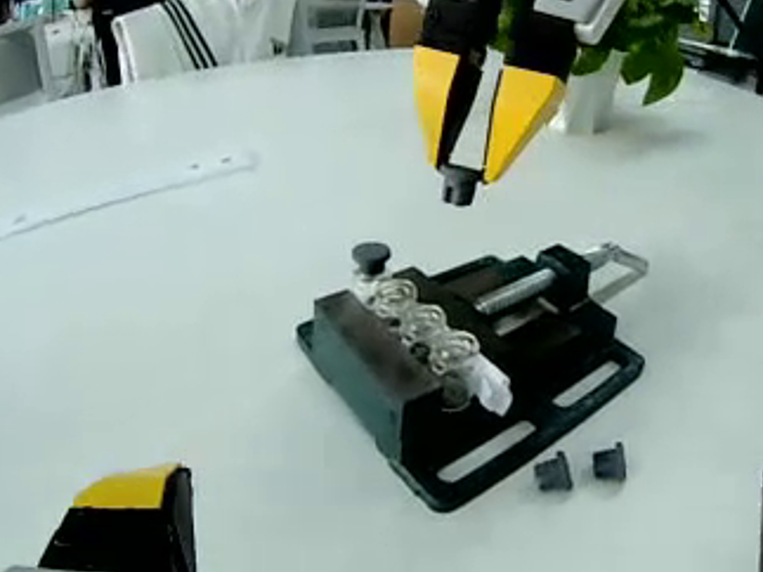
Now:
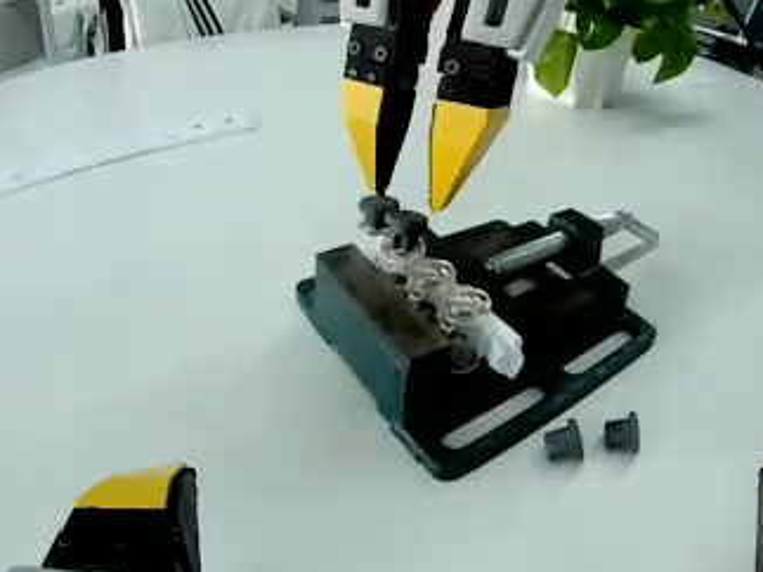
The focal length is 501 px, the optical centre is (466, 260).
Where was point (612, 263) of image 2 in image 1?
[600, 295]
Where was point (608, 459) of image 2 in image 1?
[597, 488]
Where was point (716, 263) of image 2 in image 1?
[707, 287]
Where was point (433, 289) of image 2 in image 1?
[425, 333]
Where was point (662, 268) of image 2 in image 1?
[651, 295]
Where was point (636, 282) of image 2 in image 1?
[623, 313]
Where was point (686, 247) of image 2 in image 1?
[676, 271]
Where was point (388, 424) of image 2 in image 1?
[387, 460]
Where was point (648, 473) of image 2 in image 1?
[638, 500]
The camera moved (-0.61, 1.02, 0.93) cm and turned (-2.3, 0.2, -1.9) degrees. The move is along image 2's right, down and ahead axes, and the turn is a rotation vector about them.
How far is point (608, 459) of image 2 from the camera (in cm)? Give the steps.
Match in image 1: (597, 488)
Lens distortion: too large to triangulate
Estimated depth: about 20.3 cm
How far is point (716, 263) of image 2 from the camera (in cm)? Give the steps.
Match in image 1: (707, 287)
Lens distortion: too large to triangulate
Estimated depth: about 36.0 cm
